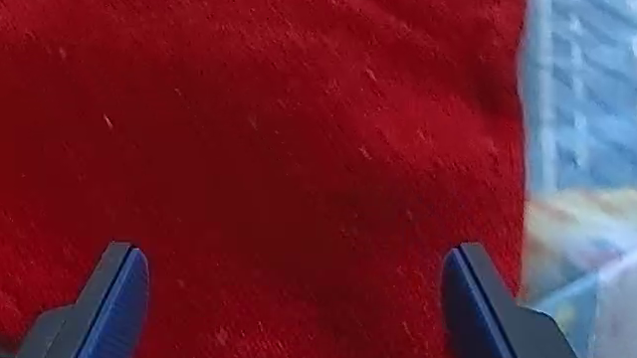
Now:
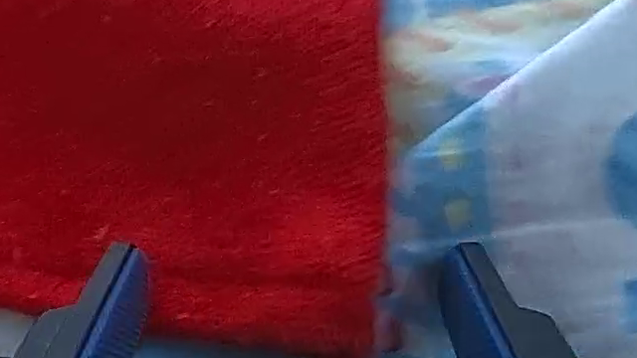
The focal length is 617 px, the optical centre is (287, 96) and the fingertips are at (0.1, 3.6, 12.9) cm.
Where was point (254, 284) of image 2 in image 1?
out of view
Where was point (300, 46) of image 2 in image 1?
[451, 197]
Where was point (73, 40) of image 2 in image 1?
[211, 132]
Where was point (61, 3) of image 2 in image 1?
[199, 86]
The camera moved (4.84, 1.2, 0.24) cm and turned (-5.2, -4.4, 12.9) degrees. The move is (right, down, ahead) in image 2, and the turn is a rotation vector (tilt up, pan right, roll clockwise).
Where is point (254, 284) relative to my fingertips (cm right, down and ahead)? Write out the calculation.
In image 1: out of view, so can't triangulate
Depth: about 11.6 cm
Right of the camera: about -0.6 cm
Down from the camera: about 3.7 cm
From the fingertips = (right, down, depth) - fingertips = (-0.6, 3.7, 11.6) - (0.1, 3.6, 12.9) = (-0.7, 0.1, -1.3) cm
Is that point where the fingertips would close? yes
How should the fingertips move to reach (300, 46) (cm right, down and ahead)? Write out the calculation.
In image 1: (451, 197)
Lens distortion: small
Without the rotation = (451, 197) rotated by (5.2, 4.4, -12.9) degrees = (514, 97)
Disparity in x = 514 - 300 = 214 px
Pixels from centre = 514 - 287 = 227 px
Depth = (focal length * move right - pixels from centre * move ahead) / disparity = (617 * 4.84 - 227 * 0.24) / 214 = (2986.28 - 54.48) / 214 = 2931.8 / 214 = 13.7 cm
Right of the camera = (x - centre x) * depth / focal length = (300 - 287) * 13.7 / 617 = 0.3 cm
Down from the camera = (y - centre y) * depth / focal length = (46 - 96) * 13.7 / 617 = -1.1 cm
From the fingertips = (right, down, depth) - fingertips = (0.3, -1.1, 13.7) - (0.1, 3.6, 12.9) = (0.2, -4.7, 0.8) cm
Is that point where the fingertips would close? no
